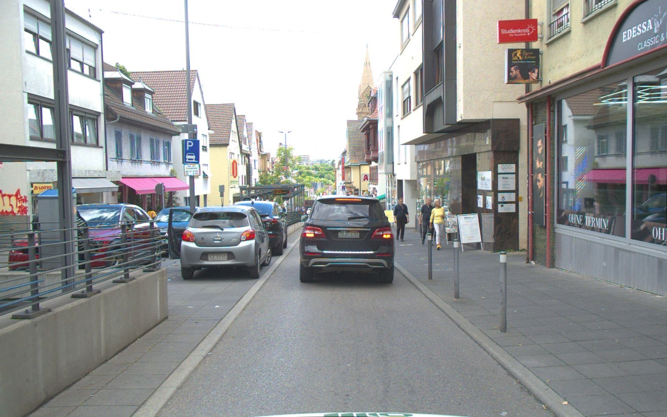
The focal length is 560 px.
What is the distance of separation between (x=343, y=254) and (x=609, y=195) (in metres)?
37.6

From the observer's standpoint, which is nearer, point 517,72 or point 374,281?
point 374,281

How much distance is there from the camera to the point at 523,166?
16.2 m

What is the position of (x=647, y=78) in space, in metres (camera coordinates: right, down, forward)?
(5.09, -1.99, 9.25)

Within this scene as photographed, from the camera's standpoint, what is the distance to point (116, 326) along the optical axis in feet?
18.6

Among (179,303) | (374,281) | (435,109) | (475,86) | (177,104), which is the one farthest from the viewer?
(177,104)

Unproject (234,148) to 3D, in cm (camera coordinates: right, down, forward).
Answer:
(-1342, -695, 7187)

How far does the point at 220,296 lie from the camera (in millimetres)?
9341

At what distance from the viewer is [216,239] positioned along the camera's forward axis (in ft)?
37.3

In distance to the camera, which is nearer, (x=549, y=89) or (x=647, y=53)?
(x=647, y=53)

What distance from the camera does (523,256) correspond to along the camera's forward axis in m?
14.4

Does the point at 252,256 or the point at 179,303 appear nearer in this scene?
the point at 179,303

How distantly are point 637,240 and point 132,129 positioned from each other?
32.2 meters

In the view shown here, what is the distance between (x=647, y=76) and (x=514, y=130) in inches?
267

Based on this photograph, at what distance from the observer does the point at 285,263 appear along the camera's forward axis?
591 inches

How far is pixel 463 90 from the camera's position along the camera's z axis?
16084 mm

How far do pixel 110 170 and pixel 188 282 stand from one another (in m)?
23.0

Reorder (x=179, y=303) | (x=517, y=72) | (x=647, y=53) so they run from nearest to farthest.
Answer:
1. (x=647, y=53)
2. (x=179, y=303)
3. (x=517, y=72)

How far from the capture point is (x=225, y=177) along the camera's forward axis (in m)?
66.9

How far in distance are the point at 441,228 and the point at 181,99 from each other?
35317mm

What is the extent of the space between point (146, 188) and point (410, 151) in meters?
16.0

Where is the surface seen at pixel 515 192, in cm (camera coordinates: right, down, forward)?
(509, -34, 1620)

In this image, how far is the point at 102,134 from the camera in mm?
30522
